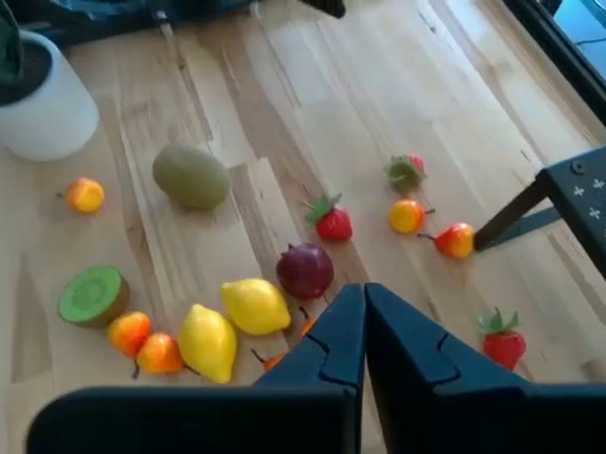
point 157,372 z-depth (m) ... 0.328
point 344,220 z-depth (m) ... 0.366
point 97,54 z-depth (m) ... 0.484
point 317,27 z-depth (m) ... 0.498
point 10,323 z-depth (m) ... 0.358
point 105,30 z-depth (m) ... 0.488
